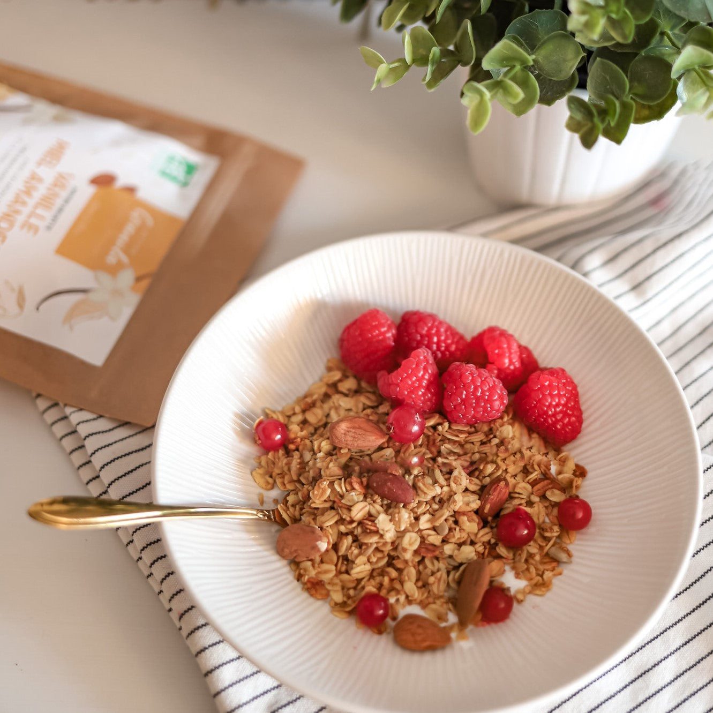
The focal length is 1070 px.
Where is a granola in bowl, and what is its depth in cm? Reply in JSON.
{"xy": [418, 504], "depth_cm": 39.6}
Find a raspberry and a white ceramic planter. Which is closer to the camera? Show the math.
Raspberry: pixel (550, 406), depth ≈ 40.7 cm
White ceramic planter: pixel (560, 157), depth ≈ 45.3 cm
Comparison: 40.7 < 45.3
Answer: raspberry
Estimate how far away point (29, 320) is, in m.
0.46
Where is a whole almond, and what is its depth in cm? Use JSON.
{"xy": [471, 590], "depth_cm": 37.8}
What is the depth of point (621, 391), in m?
0.42
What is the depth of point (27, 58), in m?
0.56
